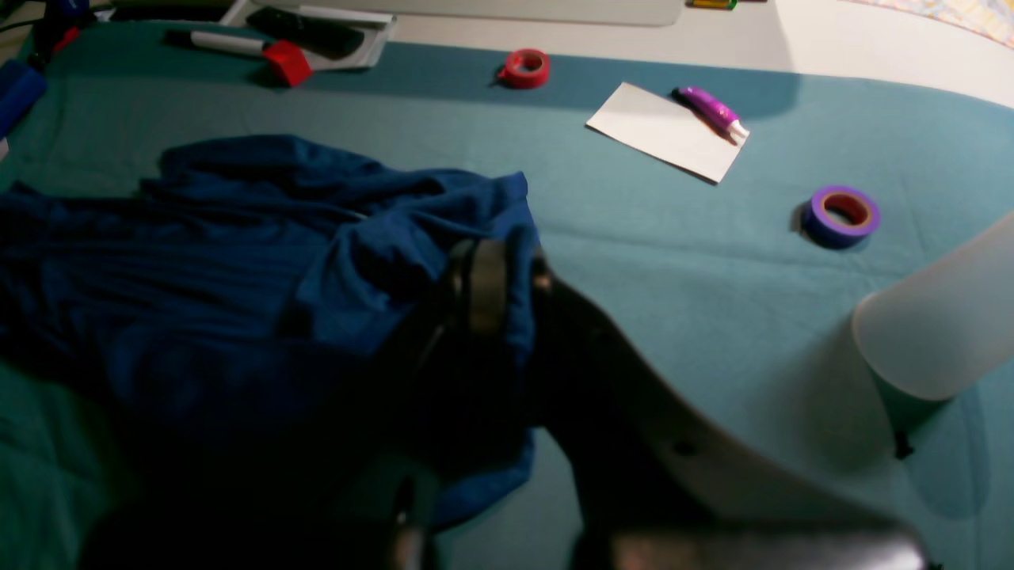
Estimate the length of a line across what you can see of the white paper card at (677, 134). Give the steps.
Actual span ~ 13.3 cm
Edge pixels: (605, 103), (734, 160)
Span in the image = sqrt((734 - 605)**2 + (160 - 103)**2) = 141 px
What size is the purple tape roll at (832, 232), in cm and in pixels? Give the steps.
Actual span ~ 5.5 cm
Edge pixels: (816, 241), (863, 194)
Span in the image = sqrt((863 - 816)**2 + (241 - 194)**2) = 66 px
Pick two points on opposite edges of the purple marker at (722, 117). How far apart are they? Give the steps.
Actual span ~ 7.9 cm
Edge pixels: (682, 88), (747, 136)
Span in the image = sqrt((747 - 682)**2 + (136 - 88)**2) = 81 px
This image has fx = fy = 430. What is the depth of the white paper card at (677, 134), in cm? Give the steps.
Depth = focal length * actual span / span in the image = 430 * 13.3 / 141 = 40.6 cm
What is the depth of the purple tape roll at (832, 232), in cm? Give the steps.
Depth = focal length * actual span / span in the image = 430 * 5.5 / 66 = 35.8 cm
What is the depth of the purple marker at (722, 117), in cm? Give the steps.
Depth = focal length * actual span / span in the image = 430 * 7.9 / 81 = 41.9 cm
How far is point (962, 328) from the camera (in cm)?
24.2
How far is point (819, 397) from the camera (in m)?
0.287
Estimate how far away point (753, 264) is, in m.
0.338
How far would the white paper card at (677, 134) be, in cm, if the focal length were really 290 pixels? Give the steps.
Depth = focal length * actual span / span in the image = 290 * 13.3 / 141 = 27.4 cm
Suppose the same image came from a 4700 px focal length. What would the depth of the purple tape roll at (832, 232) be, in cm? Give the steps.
Depth = focal length * actual span / span in the image = 4700 * 5.5 / 66 = 391.7 cm
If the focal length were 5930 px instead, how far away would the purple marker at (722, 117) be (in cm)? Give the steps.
Depth = focal length * actual span / span in the image = 5930 * 7.9 / 81 = 578.4 cm
